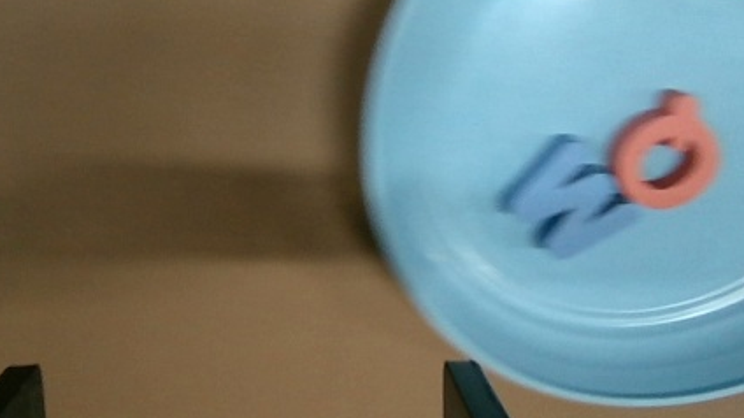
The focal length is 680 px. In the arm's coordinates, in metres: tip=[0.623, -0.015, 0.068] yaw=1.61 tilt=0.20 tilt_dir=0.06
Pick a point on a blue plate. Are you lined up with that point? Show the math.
Blue plate: at (557, 2)
Going straight down, the gripper lands at: (254, 236)
Error right in the picture: about 0.093 m
Error up in the picture: about 0.078 m
Picture right, in the arm's axes = (cos(yaw), sin(yaw)) = (cos(1.61), sin(1.61)) = (-0.039, 0.999)
Picture up, in the arm's axes = (-sin(yaw), cos(yaw)) = (-0.999, -0.039)
Move = error right * picture right + error up * picture up = 0.093 * (-0.039, 0.999) + 0.078 * (-0.999, -0.039) = (-0.082, 0.090) m
New position = tip + move = (0.623, -0.015) + (-0.082, 0.090) = (0.541, 0.075) m
Length of the move = sqrt((-0.082)^2 + 0.090^2) = 0.122 m
Lined up (within 0.02 m)? 0.122 >= 0.02, so no
